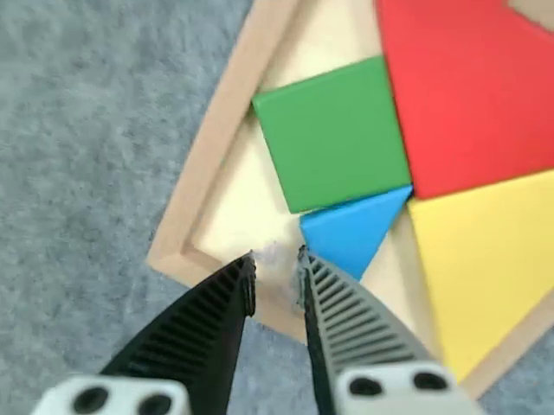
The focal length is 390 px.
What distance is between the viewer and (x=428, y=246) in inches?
4.48

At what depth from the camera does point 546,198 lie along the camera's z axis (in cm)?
10.3

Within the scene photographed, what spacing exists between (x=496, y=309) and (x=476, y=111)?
0.201ft

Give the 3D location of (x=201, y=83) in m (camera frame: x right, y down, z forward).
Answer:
(-0.022, -0.037, 0.114)

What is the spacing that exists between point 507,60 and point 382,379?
0.08 m

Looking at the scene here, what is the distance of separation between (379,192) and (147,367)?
0.240ft

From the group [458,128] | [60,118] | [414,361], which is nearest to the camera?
[414,361]

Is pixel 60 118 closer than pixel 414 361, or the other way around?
pixel 414 361

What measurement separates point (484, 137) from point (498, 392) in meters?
0.10

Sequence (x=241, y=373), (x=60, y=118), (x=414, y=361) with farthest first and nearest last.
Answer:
(x=241, y=373) > (x=60, y=118) > (x=414, y=361)

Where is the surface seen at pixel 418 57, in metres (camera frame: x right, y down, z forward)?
(0.035, -0.037, 0.096)

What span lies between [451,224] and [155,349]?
0.08 metres

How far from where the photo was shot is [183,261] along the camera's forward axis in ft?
0.42

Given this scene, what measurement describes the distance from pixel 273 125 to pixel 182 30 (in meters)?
0.04

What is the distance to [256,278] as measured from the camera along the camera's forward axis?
0.13 m

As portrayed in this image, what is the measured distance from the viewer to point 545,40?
0.09 meters

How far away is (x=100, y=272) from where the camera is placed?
0.477 feet

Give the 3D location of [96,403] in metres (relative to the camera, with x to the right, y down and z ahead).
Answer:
(-0.033, 0.036, 0.072)

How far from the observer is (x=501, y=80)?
0.311ft

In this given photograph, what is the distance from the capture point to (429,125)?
3.98 inches

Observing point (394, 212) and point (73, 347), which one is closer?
point (394, 212)

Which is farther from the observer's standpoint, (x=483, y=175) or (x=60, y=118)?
(x=60, y=118)

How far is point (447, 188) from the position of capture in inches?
4.19
